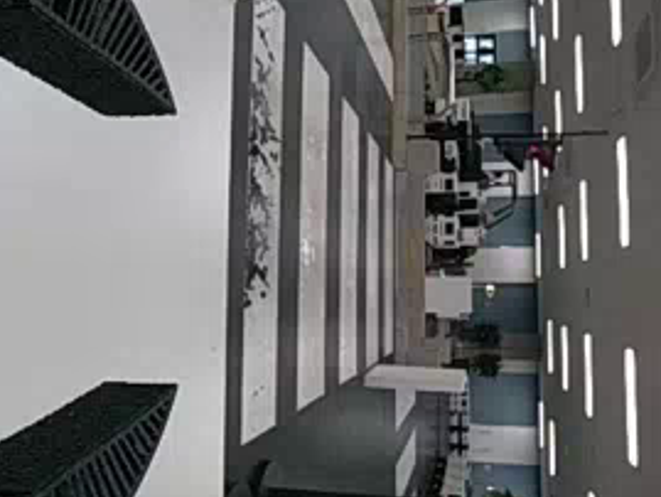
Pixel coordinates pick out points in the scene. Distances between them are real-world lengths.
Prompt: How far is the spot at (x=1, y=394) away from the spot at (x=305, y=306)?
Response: About 9.7 ft.

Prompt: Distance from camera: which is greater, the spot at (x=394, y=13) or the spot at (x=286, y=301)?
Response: The spot at (x=394, y=13), by depth.

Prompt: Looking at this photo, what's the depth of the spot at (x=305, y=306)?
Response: 10.9 ft from the camera.

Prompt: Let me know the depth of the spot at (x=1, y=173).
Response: The spot at (x=1, y=173) sits about 1.2 ft away.

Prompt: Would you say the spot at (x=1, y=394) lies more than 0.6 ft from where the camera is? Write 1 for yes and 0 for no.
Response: 1

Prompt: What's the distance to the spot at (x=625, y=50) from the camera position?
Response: Roughly 18.7 ft.

